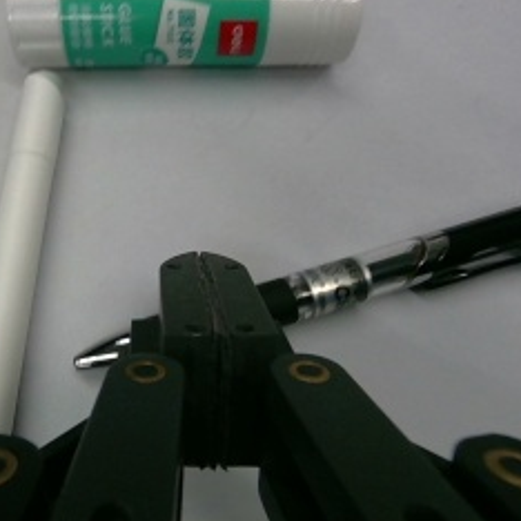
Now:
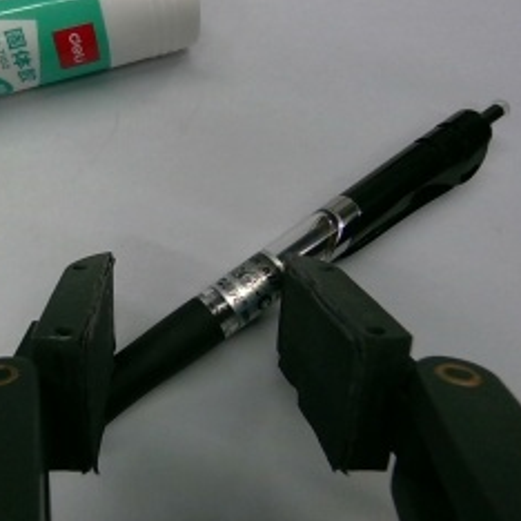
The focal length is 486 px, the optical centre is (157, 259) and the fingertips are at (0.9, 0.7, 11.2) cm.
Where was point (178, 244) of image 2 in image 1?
[277, 236]
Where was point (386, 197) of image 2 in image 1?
[480, 244]
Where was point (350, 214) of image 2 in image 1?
[439, 250]
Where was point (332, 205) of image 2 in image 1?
[429, 237]
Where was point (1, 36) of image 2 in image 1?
[175, 13]
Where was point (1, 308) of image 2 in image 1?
[108, 249]
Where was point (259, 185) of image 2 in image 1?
[365, 203]
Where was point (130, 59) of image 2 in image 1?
[278, 62]
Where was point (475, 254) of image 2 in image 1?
out of view
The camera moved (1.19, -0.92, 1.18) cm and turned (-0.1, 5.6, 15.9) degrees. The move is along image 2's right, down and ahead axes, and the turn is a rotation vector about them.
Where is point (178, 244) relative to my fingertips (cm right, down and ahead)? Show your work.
Match in image 1: (277, 236)
Lens distortion: small
Without the rotation = (277, 236) rotated by (0.1, -5.6, -15.9) degrees = (218, 211)
Parallax in x = 218 - 178 = 40 px
Pixels from centre = 218 - 157 = 61 px
Depth = (focal length * move right - pixels from centre * move ahead) / parallax = (486 * 1.19 - 61 * 1.18) / 40 = (578.34 - 71.98) / 40 = 506.36 / 40 = 12.7 cm
Right of the camera = (x - centre x) * depth / focal length = (178 - 157) * 12.7 / 486 = 0.5 cm
Down from the camera = (y - centre y) * depth / focal length = (244 - 259) * 12.7 / 486 = -0.4 cm
From the fingertips = (right, down, depth) - fingertips = (0.5, -0.4, 12.7) - (0.9, 0.7, 11.2) = (-0.4, -1.1, 1.5) cm
Between the fingers? no
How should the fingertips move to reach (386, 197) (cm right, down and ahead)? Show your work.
Match in image 1: (480, 244)
Lens distortion: small
Without the rotation = (480, 244) rotated by (0.1, -5.6, -15.9) degrees = (401, 167)
Parallax in y = 167 - 197 = -30 px
Pixels from centre = 167 - 259 = -92 px
Depth = (focal length * move down - pixels from centre * move ahead) / parallax = (486 * (-0.92) - (-92) * 1.18) / (-30) = (-447.12 - (-108.56)) / (-30) = -338.56 / (-30) = 11.3 cm
Right of the camera = (x - centre x) * depth / focal length = (386 - 157) * 11.3 / 486 = 5.3 cm
Down from the camera = (y - centre y) * depth / focal length = (197 - 259) * 11.3 / 486 = -1.4 cm
From the fingertips = (right, down, depth) - fingertips = (5.3, -1.4, 11.3) - (0.9, 0.7, 11.2) = (4.4, -2.1, 0.1) cm
Between the fingers? no
